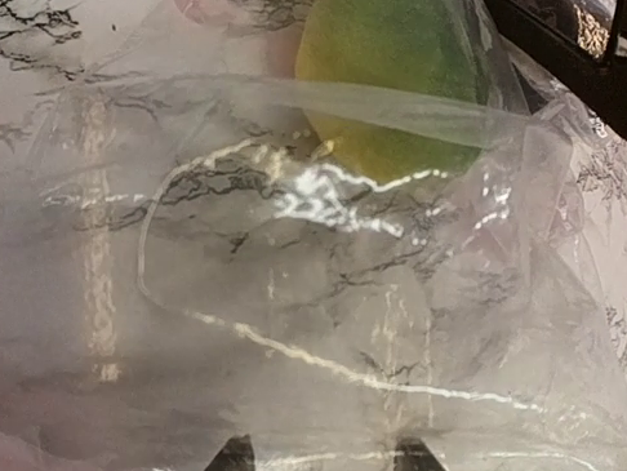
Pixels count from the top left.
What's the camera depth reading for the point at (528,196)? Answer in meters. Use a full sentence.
Along the camera's viewing axis, the point at (528,196) is 0.22 m out.

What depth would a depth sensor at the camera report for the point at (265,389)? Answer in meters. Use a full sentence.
The distance between the lens and the point at (265,389) is 0.13 m.

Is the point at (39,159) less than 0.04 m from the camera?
No

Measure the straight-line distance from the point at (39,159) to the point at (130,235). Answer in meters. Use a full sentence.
From the point at (39,159) to the point at (130,235) it is 0.03 m.

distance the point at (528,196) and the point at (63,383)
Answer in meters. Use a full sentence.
In the real scene, the point at (528,196) and the point at (63,383) are separated by 0.23 m, point to point.

